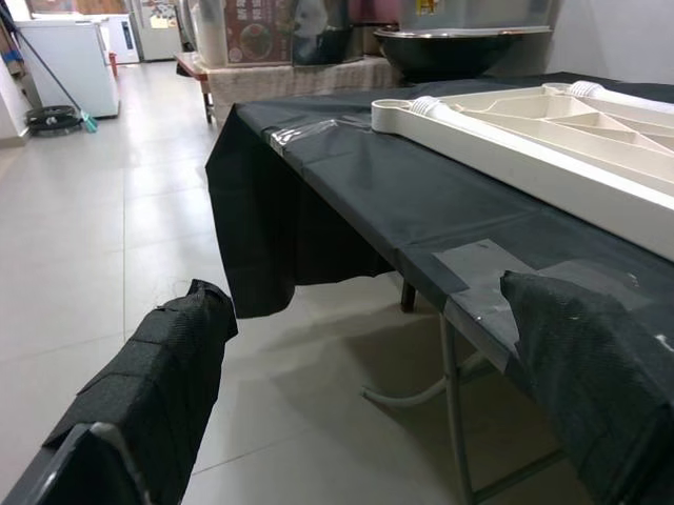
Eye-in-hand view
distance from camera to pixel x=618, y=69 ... 37.6 inches
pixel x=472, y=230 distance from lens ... 14.2 inches
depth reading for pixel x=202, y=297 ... 3.7 inches
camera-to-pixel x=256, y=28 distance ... 45.8 inches
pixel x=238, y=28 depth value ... 45.3 inches
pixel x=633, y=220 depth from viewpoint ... 13.1 inches
